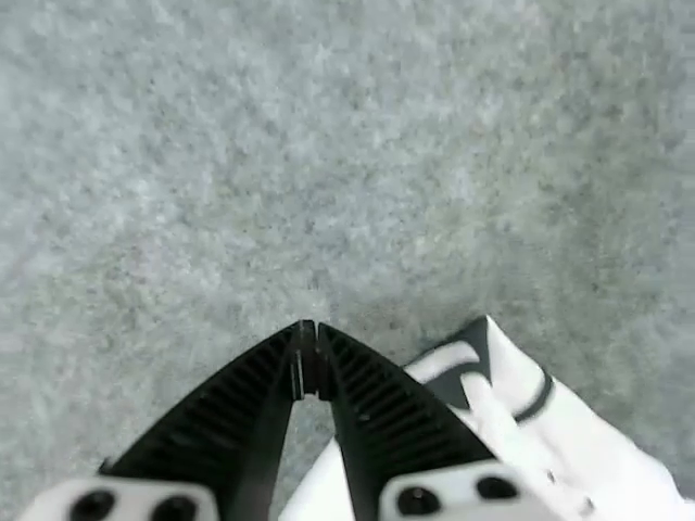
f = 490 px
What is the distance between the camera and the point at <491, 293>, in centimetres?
Close to 14.8 centimetres.

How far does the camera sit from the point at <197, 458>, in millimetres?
84 millimetres from the camera.

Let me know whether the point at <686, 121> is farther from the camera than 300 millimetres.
nope

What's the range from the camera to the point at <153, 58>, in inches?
That's 4.9 inches.

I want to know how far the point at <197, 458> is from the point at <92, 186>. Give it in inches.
Straight line: 3.2 inches.

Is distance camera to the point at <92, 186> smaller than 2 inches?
nope

